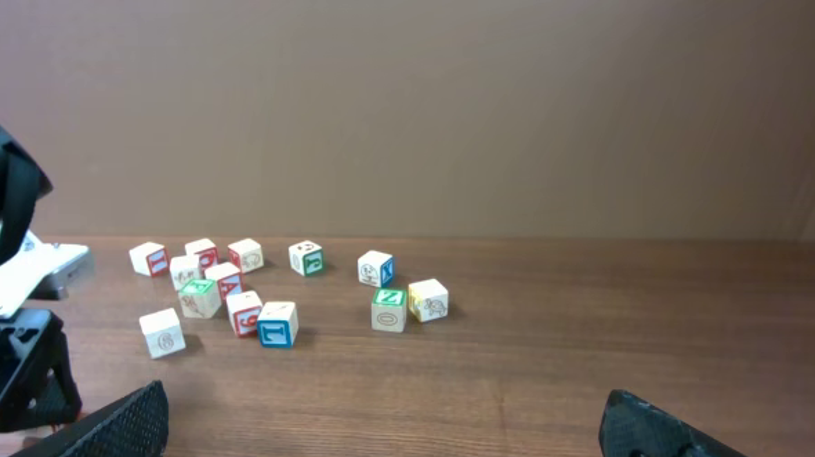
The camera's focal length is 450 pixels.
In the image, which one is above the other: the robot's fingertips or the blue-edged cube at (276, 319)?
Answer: the blue-edged cube at (276, 319)
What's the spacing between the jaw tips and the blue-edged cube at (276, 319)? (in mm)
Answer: around 331 mm
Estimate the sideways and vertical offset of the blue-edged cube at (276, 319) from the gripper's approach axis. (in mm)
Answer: left: 101 mm; down: 159 mm
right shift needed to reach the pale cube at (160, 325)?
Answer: nope
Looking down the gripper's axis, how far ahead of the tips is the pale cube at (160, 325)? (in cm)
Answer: around 26.3 cm
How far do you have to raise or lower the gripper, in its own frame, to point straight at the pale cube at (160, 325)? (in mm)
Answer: down: 159 mm
